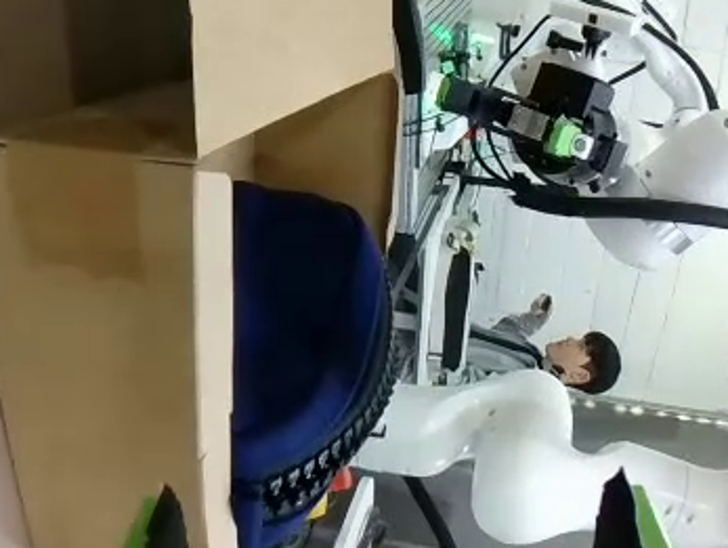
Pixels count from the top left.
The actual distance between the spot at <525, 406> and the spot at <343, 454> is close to 23 in.
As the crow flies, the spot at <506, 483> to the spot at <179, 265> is 24 in.
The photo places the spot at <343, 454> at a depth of 12 in.
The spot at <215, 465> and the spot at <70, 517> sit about 3 in from each other.
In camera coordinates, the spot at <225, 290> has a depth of 9 in.
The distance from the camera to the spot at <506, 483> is 30 in.
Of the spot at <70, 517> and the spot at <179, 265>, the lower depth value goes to the spot at <179, 265>.
